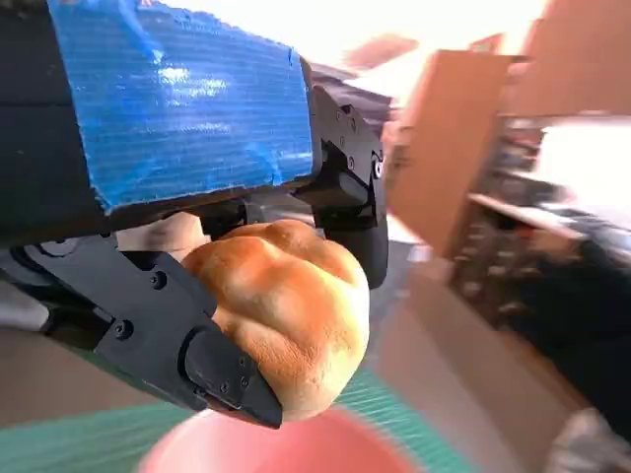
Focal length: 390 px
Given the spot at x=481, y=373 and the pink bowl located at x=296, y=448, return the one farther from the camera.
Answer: spot at x=481, y=373
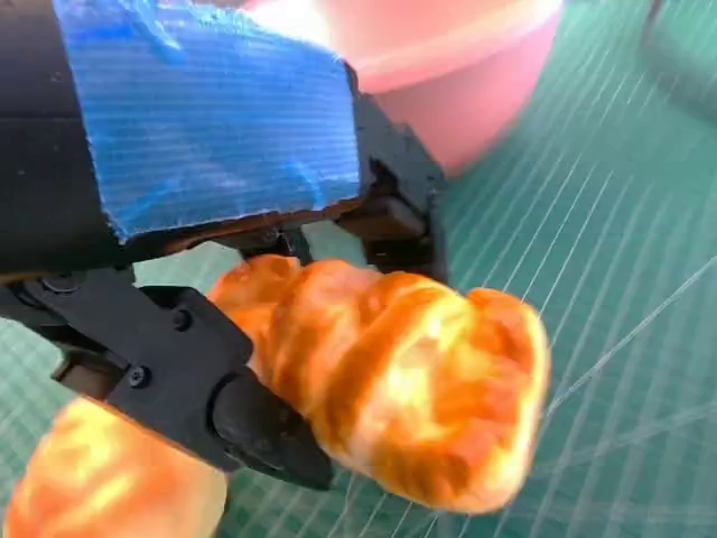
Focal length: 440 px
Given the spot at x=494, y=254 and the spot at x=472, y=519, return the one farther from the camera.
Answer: spot at x=494, y=254
